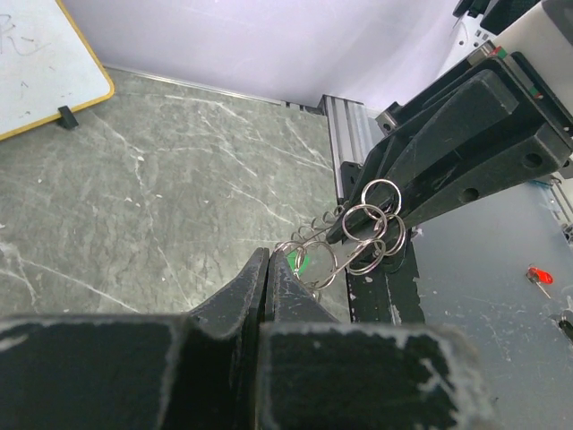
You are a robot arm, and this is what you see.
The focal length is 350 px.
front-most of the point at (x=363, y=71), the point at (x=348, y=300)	the point at (x=348, y=300)
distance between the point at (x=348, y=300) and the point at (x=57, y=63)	545 millimeters
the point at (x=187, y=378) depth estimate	41 millimeters
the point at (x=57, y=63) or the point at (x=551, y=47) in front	the point at (x=551, y=47)
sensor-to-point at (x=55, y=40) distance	510 millimeters
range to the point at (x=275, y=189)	570 millimeters
